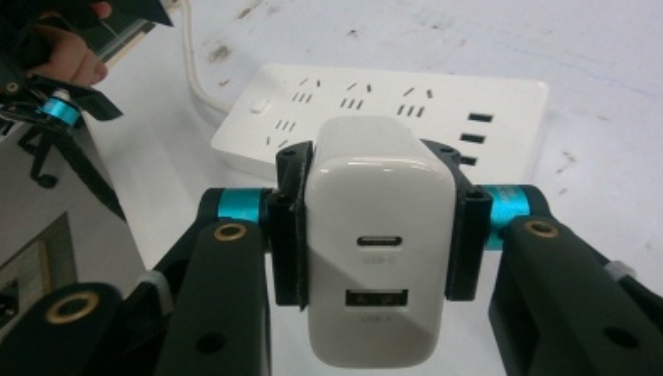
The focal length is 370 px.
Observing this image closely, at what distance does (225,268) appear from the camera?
2.58 inches

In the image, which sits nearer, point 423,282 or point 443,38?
point 423,282

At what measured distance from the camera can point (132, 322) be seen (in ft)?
0.20

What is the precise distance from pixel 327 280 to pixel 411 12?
292 mm

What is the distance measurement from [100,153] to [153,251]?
174 millimetres

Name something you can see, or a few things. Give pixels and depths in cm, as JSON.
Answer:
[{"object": "white USB charger block", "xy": [374, 244], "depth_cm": 8.4}]

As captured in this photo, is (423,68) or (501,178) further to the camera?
(423,68)

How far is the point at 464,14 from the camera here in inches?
11.36

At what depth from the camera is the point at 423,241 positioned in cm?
8.4

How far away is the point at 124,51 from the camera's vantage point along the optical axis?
1.670 ft

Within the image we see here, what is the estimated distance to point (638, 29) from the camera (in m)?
0.22

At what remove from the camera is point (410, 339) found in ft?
0.30

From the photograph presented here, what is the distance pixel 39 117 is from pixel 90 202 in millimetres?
1577

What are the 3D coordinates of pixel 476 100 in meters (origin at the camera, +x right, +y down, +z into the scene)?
(0.081, -0.049, 0.206)

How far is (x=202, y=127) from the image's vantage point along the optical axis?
346 millimetres

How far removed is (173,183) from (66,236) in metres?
1.51

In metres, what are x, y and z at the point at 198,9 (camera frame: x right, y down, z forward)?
(-0.175, -0.235, 0.487)
